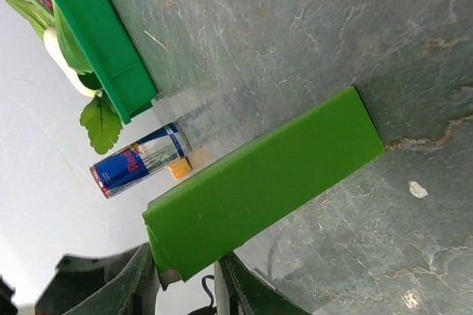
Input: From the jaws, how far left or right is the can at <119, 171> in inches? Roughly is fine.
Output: 4 in left
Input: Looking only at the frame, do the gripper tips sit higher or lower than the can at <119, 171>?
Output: lower
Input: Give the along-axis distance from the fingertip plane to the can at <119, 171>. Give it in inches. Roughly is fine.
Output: 11 in
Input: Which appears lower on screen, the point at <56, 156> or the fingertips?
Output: the fingertips
